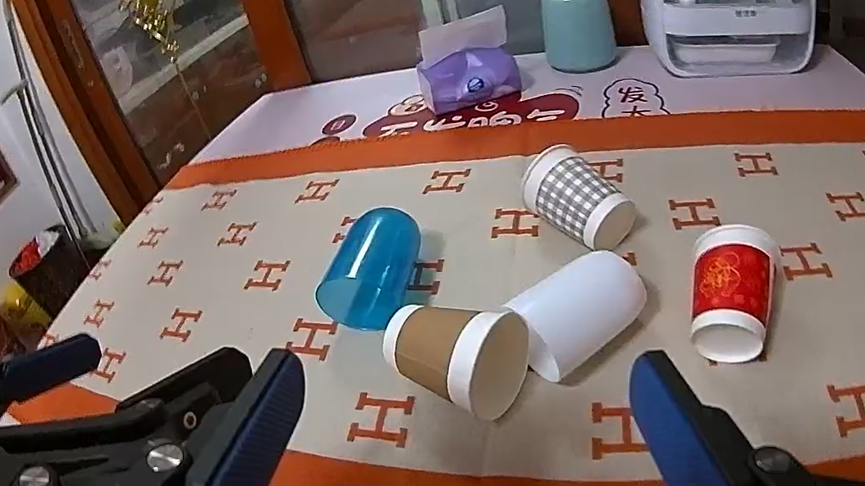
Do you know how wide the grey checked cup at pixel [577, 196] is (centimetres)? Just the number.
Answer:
6.0
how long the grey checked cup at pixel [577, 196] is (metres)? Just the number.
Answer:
0.106
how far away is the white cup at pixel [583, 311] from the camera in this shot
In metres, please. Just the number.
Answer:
0.323
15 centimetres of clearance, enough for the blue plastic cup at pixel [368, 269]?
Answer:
Yes.
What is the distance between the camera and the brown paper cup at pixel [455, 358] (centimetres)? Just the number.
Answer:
30.2
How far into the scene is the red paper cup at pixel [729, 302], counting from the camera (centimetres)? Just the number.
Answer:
29.2
